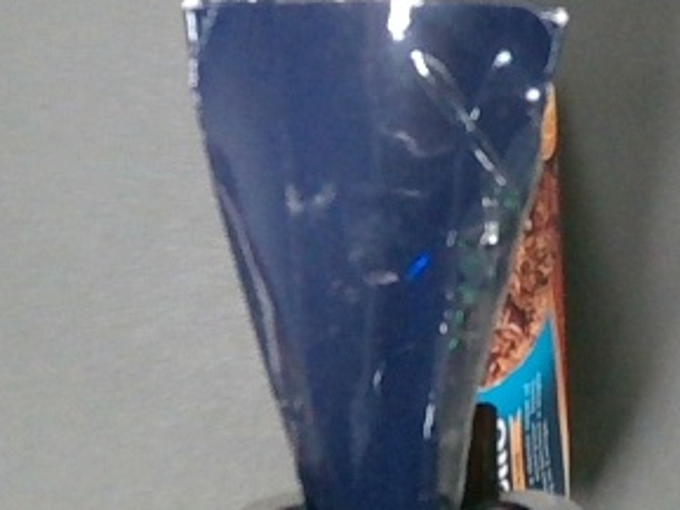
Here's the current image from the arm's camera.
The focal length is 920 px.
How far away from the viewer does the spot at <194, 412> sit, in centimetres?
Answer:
32.0 centimetres
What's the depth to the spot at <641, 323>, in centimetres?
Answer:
28.2 centimetres
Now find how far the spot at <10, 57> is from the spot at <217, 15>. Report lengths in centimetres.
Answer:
19.6 centimetres
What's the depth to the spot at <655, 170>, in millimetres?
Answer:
268 millimetres
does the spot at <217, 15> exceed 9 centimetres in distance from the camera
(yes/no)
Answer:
yes
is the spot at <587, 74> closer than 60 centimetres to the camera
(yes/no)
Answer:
yes
